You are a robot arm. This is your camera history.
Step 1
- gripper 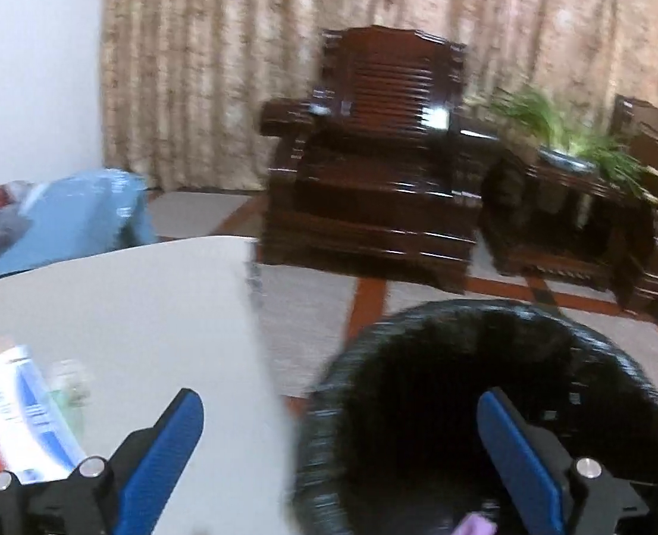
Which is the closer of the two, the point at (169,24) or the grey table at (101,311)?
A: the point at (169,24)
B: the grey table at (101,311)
B
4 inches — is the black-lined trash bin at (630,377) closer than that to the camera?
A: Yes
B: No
B
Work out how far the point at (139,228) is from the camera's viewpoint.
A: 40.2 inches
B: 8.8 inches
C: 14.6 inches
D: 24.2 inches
A
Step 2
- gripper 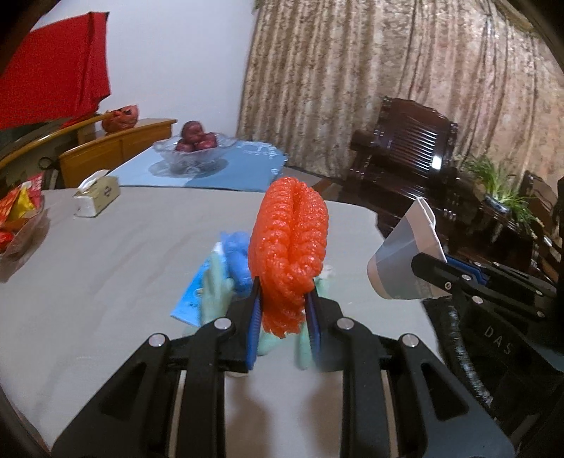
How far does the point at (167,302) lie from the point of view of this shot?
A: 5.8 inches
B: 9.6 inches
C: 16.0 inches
B
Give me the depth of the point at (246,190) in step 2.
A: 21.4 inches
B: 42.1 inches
A
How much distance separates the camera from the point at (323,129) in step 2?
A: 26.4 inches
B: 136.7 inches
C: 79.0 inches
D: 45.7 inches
C
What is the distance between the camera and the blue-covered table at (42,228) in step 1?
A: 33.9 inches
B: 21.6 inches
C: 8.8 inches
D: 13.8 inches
B
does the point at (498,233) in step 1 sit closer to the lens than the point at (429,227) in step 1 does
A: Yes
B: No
B
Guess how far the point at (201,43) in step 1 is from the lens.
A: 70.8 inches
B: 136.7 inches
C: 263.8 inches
A
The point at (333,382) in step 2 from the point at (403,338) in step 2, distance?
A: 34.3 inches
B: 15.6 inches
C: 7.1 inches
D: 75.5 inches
C
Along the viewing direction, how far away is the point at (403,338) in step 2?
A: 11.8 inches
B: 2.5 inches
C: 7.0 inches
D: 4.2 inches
B
